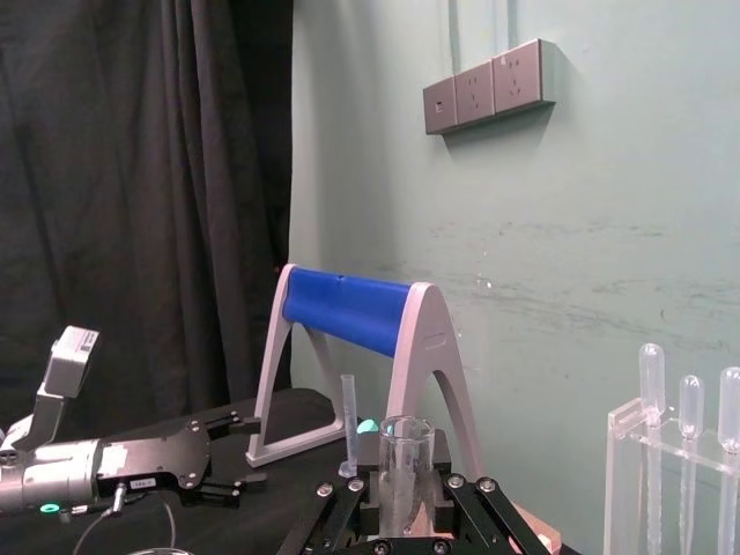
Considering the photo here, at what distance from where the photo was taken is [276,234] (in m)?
1.24

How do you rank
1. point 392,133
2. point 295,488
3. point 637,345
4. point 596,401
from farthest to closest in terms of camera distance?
point 392,133 > point 596,401 > point 637,345 > point 295,488

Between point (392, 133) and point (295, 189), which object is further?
point (295, 189)

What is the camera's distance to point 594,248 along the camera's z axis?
0.66m

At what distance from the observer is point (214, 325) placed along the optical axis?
3.556ft

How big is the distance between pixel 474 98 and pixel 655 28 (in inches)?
10.51

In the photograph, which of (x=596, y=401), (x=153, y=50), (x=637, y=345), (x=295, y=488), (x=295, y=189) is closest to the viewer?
(x=295, y=488)

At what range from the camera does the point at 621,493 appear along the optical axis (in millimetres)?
334

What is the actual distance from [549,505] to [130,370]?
1.04 metres

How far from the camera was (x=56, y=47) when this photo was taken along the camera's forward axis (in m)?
1.04

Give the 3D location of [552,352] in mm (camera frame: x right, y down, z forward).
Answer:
(292, 110, 746)

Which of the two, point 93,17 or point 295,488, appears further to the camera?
point 93,17

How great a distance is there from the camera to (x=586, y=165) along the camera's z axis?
2.158ft

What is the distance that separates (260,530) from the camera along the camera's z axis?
1.642 ft

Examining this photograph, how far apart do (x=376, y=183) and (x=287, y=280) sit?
536 millimetres

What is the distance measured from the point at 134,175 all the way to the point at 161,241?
18.1 centimetres

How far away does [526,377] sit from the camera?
796 mm

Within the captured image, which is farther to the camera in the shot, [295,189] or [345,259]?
[295,189]

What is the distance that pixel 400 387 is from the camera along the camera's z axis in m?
0.40

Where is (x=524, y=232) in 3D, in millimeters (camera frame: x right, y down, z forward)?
(251, -87, 762)

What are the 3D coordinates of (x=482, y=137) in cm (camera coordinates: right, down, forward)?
(19.2, -26.3, 80.8)

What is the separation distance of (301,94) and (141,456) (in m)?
1.18

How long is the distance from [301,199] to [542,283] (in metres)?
0.90
